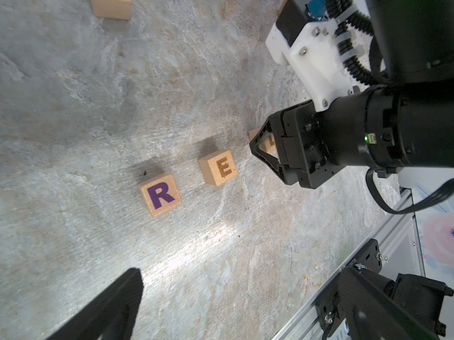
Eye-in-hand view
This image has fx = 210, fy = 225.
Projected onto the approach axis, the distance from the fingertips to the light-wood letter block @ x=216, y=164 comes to 13 centimetres.
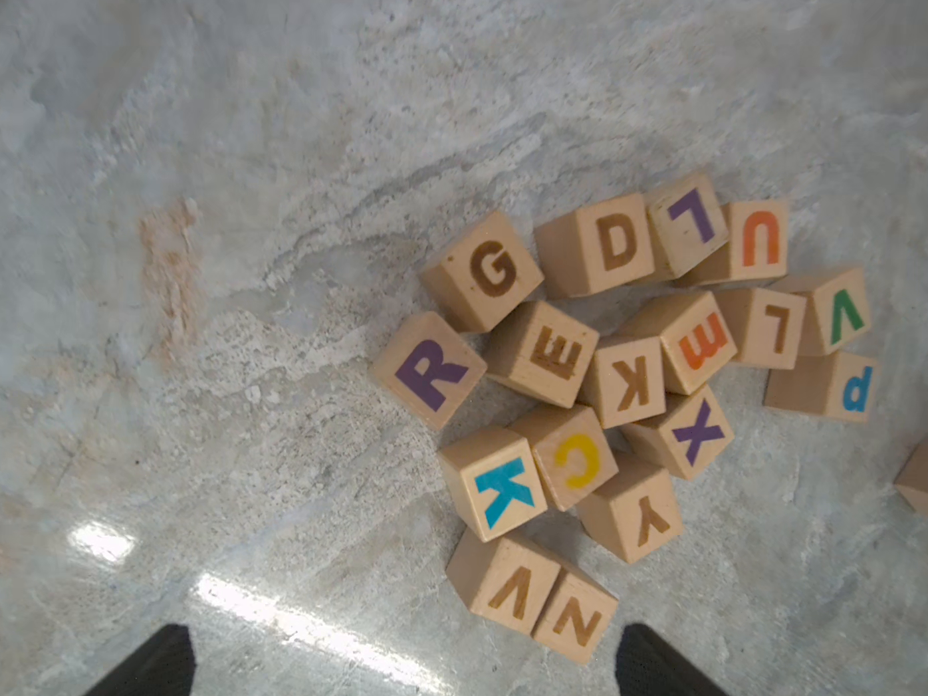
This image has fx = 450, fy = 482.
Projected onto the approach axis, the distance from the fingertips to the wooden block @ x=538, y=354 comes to 9 centimetres.
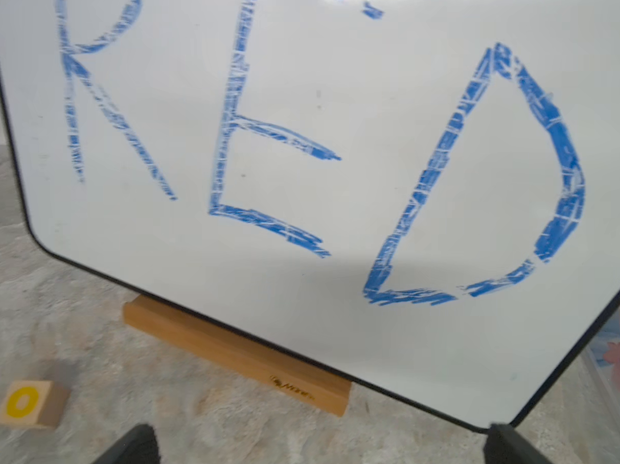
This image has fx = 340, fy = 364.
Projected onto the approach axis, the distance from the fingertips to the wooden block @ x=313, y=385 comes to 12 centimetres.
